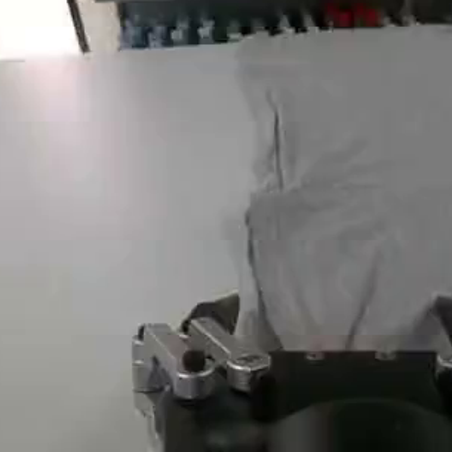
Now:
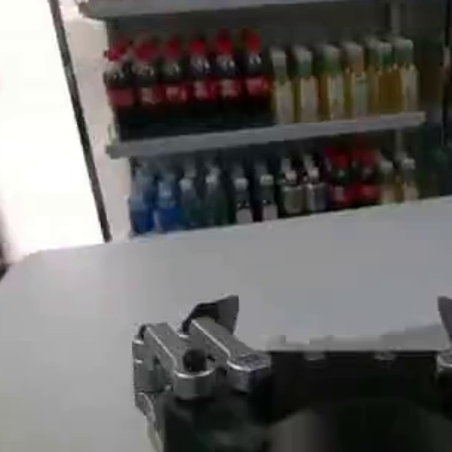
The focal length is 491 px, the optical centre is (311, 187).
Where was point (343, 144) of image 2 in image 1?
[345, 3]
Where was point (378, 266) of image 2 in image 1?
[369, 81]
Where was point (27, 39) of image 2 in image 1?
out of view
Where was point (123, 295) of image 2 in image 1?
[92, 96]
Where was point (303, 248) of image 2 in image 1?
[289, 64]
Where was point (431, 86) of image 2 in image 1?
out of view
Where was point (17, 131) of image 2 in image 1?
out of view
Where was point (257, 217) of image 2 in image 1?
hidden
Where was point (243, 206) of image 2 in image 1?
hidden
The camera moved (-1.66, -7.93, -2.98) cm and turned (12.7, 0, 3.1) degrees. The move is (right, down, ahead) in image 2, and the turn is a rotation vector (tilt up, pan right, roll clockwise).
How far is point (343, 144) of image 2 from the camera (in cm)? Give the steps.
Match in image 1: (345, 3)
Lens distortion: small
With the camera's turn undone = (345, 3) rotated by (-12.7, 0, -3.1) degrees = (337, 118)
Shift in y = 118 − 144 = -26 px
Pixels from centre = 118 − 187 = -69 px
Depth = (focal length × move down − pixels from centre × move ahead) / shift = (491 × (-7.93) − (-69) × (-2.98)) / (-26) = (-3893.63 − 205.62) / (-26) = -4099.25 / (-26) = 157.7 cm
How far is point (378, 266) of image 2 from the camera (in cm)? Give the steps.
Match in image 1: (369, 81)
Lens distortion: small
With the camera's turn undone = (369, 81) rotated by (-12.7, 0, -3.1) degrees = (365, 188)
Shift in y = 188 − 266 = -78 px
Pixels from centre = 188 − 187 = 1 px
Depth = (focal length × move down − pixels from centre × move ahead) / shift = (491 × (-7.93) − 1 × (-2.98)) / (-78) = (-3893.63 − (-2.98)) / (-78) = -3890.65 / (-78) = 49.9 cm
